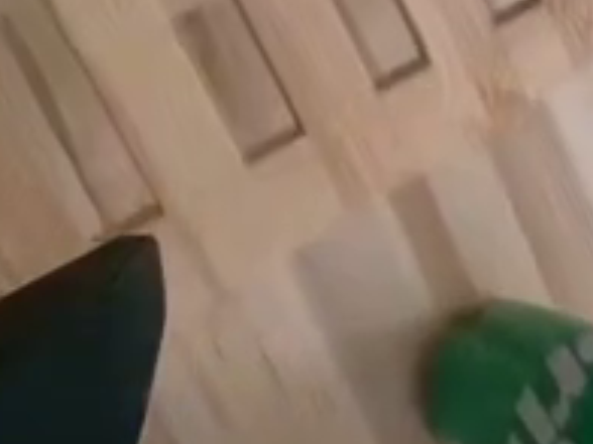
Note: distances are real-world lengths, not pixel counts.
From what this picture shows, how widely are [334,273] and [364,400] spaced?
4.9cm

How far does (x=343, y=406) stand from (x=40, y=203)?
22.4 cm

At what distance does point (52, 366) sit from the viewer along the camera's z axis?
86 millimetres

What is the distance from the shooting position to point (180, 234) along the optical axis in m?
0.166

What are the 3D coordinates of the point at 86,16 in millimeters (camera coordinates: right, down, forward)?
(-32, -33, 158)

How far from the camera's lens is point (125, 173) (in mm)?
163

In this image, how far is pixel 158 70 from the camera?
0.532ft

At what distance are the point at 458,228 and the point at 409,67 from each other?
0.202 m

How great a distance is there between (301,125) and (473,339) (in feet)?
0.660

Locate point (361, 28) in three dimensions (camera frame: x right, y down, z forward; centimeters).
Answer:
(1.2, -3.5, 17.4)

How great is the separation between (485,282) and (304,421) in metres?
0.085

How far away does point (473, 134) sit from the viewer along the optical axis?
18.0cm

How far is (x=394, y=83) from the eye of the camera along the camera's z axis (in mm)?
175

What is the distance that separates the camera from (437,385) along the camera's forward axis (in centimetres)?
36.4

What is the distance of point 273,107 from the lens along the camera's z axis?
6.72 inches

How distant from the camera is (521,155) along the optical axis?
0.377 metres

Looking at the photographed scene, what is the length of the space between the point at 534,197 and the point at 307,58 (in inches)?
9.14

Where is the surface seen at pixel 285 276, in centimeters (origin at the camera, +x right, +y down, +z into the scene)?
(-0.2, 1.8, 35.3)
